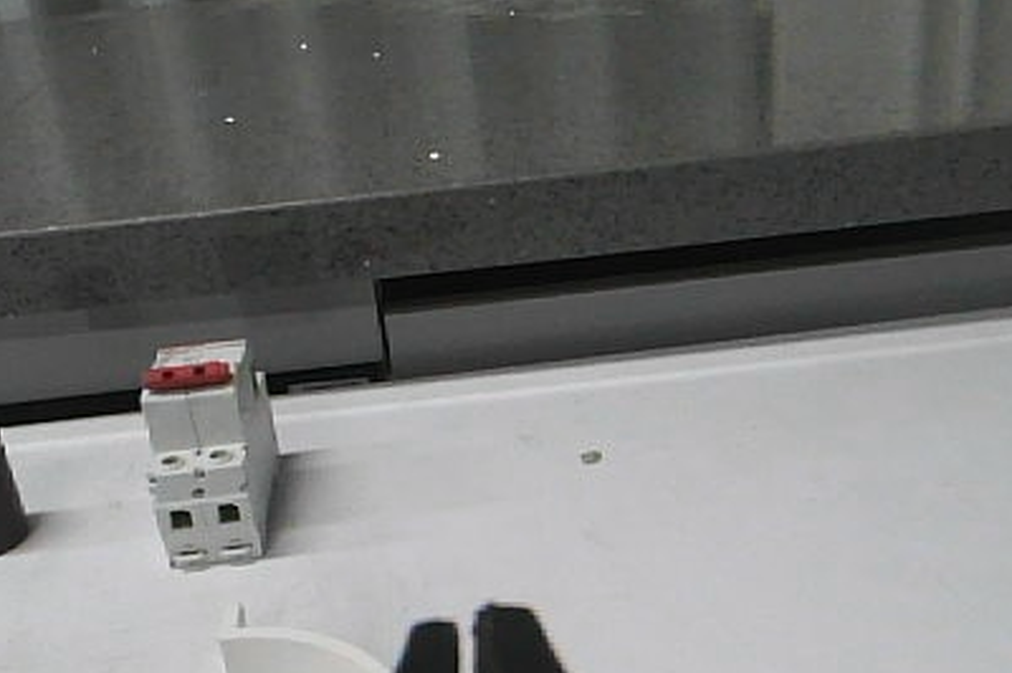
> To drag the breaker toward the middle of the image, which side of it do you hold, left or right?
right
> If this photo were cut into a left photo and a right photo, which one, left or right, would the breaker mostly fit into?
left
